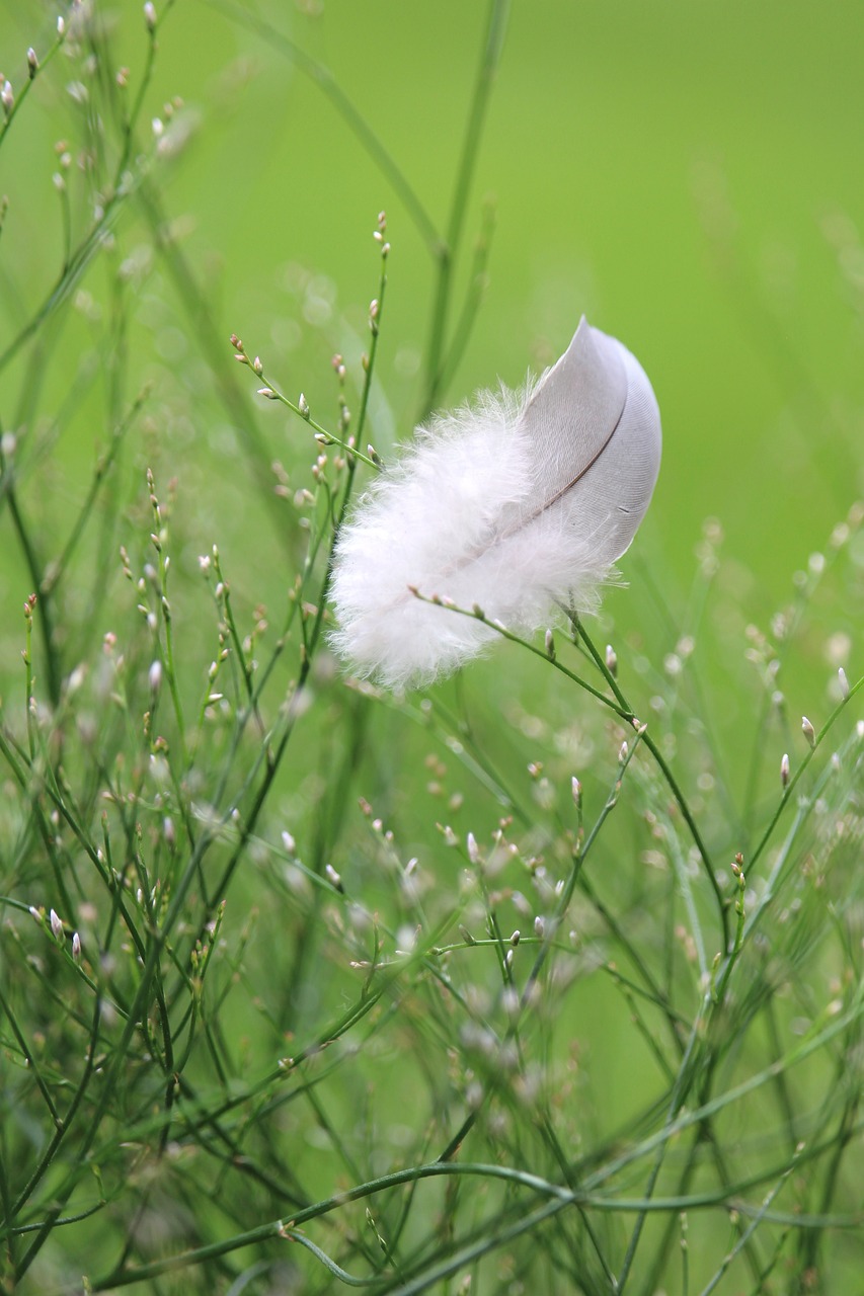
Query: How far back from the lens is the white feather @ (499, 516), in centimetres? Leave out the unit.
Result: 22.3
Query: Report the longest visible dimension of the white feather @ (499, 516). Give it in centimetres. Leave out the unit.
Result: 5.0
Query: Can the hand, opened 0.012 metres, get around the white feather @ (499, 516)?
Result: no
